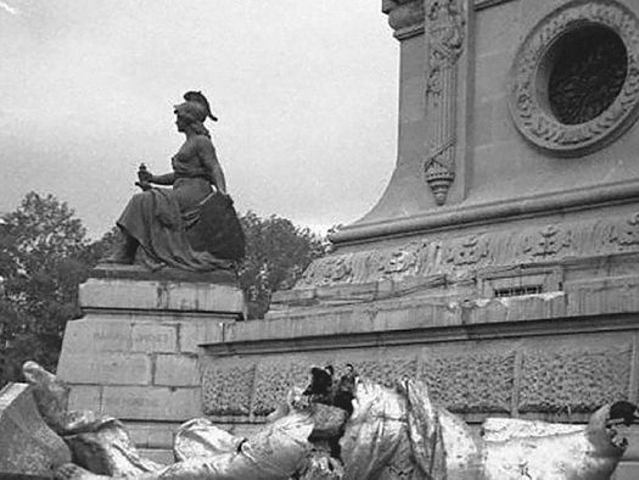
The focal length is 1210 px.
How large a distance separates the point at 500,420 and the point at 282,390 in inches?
202

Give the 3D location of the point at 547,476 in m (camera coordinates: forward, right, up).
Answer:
(5.64, 1.06, -1.11)

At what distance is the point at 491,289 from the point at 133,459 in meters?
6.45

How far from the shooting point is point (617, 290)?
8.36 metres

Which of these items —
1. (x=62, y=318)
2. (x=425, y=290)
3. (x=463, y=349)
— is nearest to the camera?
(x=463, y=349)

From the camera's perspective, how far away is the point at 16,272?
37.8 m

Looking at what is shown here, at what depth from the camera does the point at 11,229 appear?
128 ft

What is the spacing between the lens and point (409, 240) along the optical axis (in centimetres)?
1463

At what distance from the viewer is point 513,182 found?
1409 cm

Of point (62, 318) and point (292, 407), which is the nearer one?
point (292, 407)

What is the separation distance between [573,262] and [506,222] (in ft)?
5.16

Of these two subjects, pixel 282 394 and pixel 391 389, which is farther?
pixel 282 394

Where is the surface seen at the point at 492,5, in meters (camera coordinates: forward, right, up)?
(14.99, 2.15, 2.91)

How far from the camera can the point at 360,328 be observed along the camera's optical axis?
10437mm

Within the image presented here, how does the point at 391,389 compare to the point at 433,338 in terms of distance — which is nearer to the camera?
the point at 391,389

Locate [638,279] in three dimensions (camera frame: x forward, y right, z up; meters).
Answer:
(10.17, 2.69, -0.33)

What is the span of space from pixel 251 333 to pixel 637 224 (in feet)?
13.1

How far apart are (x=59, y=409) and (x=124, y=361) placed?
7145 mm

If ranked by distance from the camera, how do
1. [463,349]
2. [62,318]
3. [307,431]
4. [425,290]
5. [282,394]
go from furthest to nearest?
[62,318] > [425,290] > [282,394] > [463,349] > [307,431]

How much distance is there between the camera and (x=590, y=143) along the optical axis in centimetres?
1334

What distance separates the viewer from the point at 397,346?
10.1 meters

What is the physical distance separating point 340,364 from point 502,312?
6.31 feet

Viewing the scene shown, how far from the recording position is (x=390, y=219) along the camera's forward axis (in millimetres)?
15085
